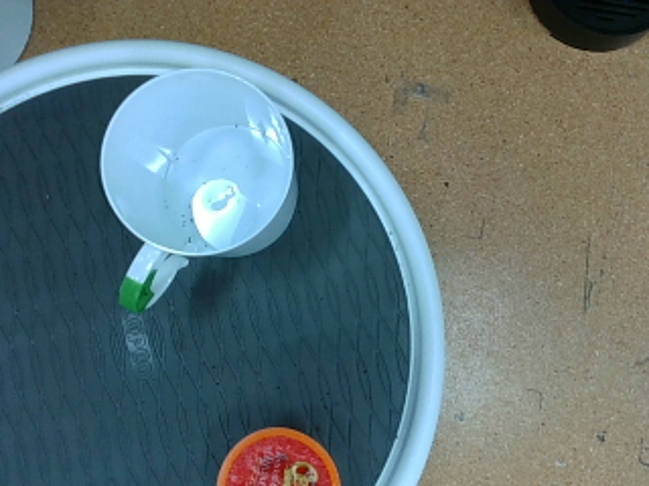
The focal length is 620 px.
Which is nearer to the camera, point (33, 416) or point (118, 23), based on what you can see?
point (33, 416)

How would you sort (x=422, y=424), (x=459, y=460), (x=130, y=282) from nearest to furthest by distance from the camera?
(x=130, y=282), (x=422, y=424), (x=459, y=460)

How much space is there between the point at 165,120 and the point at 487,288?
1.007 ft

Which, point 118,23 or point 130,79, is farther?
point 118,23

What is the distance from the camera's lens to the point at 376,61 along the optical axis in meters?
0.51

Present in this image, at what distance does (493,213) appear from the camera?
1.627ft

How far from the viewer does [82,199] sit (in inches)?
12.45

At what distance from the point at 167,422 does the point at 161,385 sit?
1.8 cm

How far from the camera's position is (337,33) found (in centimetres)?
51.0

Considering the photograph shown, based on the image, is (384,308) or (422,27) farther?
(422,27)

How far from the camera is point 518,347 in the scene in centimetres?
48.4

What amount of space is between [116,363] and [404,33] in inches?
13.76

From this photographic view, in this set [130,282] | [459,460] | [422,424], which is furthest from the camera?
[459,460]

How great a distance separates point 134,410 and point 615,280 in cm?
37.3

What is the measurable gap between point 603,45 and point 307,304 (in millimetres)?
354

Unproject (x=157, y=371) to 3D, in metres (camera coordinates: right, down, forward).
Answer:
(-0.088, 0.064, 0.308)

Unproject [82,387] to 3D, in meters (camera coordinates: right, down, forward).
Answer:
(-0.124, 0.071, 0.307)

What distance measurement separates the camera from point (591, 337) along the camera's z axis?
487 mm

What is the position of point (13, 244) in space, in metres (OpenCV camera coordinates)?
(-0.161, 0.001, 0.314)

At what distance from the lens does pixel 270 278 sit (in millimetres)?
314

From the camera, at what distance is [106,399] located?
30.7 centimetres

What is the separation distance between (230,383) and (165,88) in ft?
0.48

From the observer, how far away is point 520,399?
480 mm
